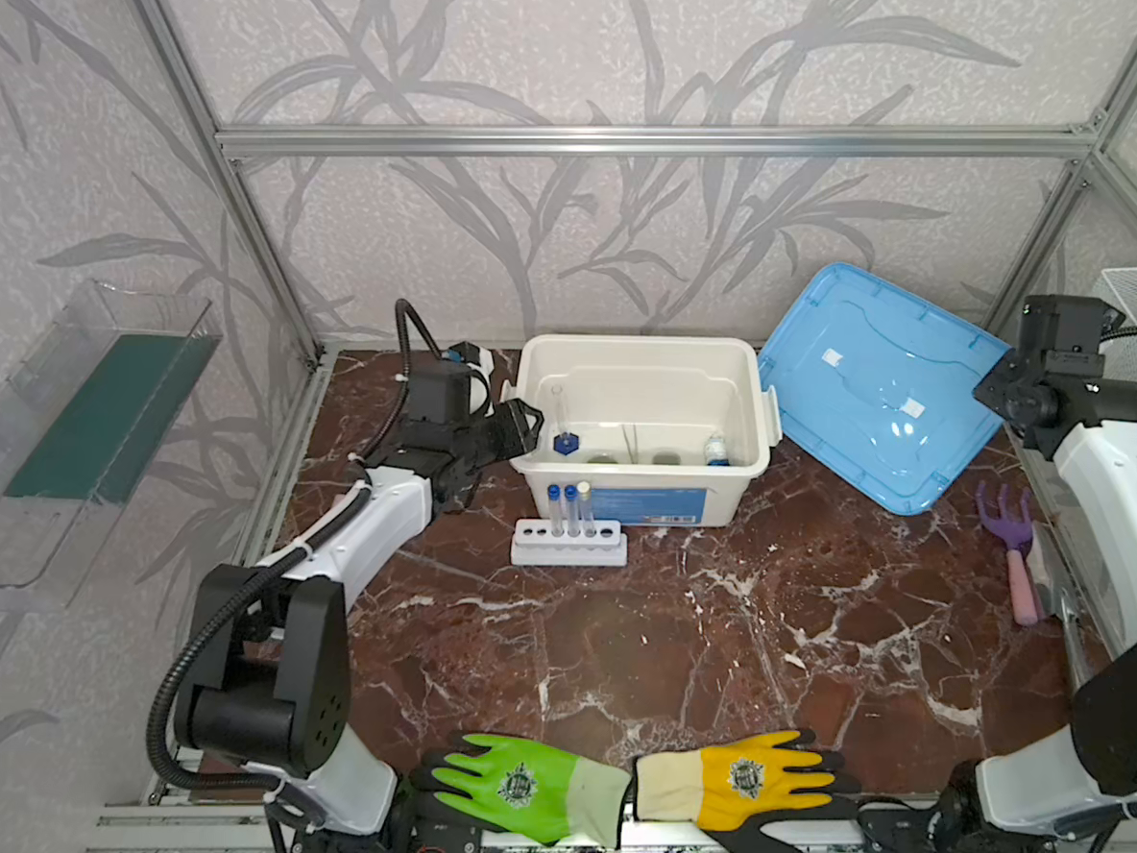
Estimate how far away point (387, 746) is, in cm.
83.3
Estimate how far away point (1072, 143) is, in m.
0.965
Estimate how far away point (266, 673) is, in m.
0.473
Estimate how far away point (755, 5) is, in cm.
86.5
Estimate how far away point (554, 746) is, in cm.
82.7
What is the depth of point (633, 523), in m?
1.000
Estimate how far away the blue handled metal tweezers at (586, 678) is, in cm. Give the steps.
True size ~ 12.6 cm
Edge pixels: (554, 721), (617, 636)
Size in the image = sqrt((617 - 554)**2 + (721 - 636)**2) = 106 px
Focal length ~ 710 px
Depth = focal length * true size / size in the image = 710 * 12.6 / 106 = 84.4 cm
